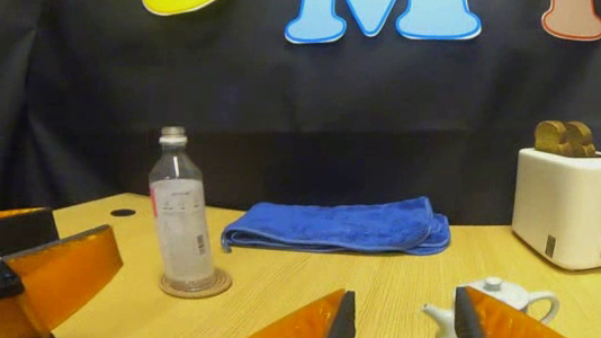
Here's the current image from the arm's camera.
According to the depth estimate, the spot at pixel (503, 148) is 562mm from the camera.
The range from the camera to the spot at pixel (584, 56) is 495mm.
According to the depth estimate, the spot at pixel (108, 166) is 823mm from the camera.
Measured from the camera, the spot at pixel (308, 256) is 525mm away.
